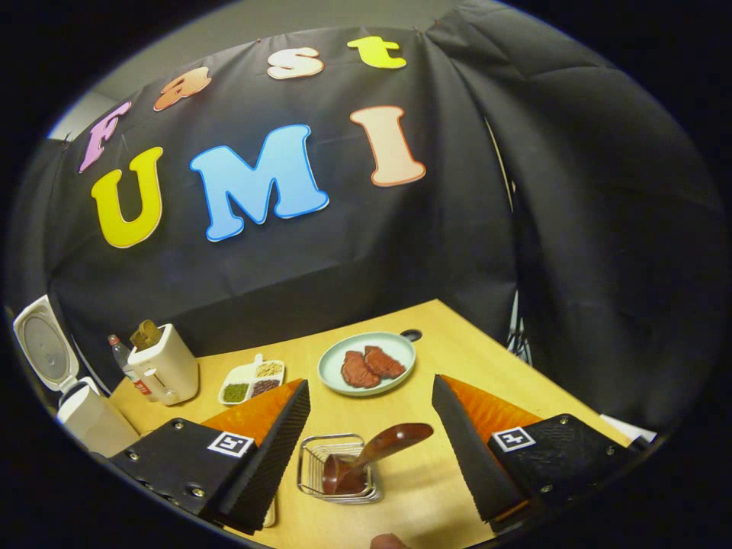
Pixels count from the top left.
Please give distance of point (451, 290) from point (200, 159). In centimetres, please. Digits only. 85.3
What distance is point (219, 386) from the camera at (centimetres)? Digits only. 46.1
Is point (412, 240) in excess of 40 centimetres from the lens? Yes
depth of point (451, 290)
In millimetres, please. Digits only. 700
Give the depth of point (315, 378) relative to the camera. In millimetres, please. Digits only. 456
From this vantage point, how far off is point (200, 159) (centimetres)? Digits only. 49.1
